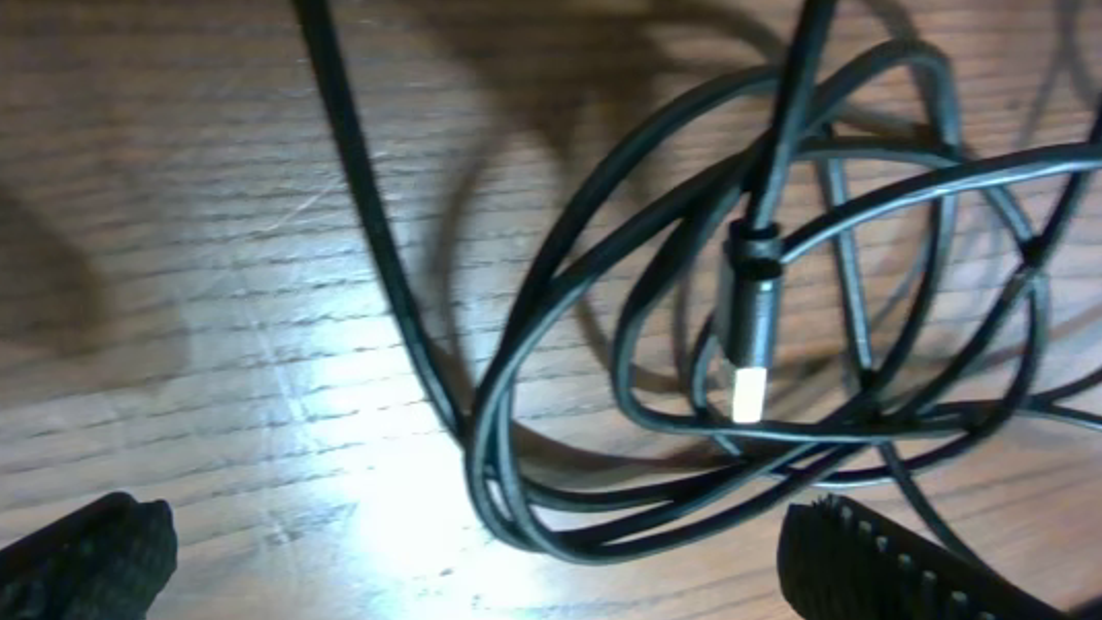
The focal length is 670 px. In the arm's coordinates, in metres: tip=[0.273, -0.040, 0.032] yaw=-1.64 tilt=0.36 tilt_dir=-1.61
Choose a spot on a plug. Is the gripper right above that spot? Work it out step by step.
Plug: pixel (752, 248)
Where the gripper would land: (396, 376)
Gap right in the picture ≈ 0.046 m
Gap up in the picture ≈ 0.036 m
Picture right, in the arm's axes = (cos(yaw), sin(yaw)) = (cos(-1.64), sin(-1.64)) = (-0.069, -0.998)
Picture up, in the arm's axes = (-sin(yaw), cos(yaw)) = (0.998, -0.069)
Move = gap right * picture right + gap up * picture up = 0.046 * (-0.069, -0.998) + 0.036 * (0.998, -0.069) = (0.033, -0.048) m
Goal = tip + move = (0.273, -0.040) + (0.033, -0.048) = (0.306, -0.088) m
Length of the move = sqrt(0.033^2 + (-0.048)^2) = 0.058 m
Lined up (within 0.02 m)? 0.058 >= 0.02, so no
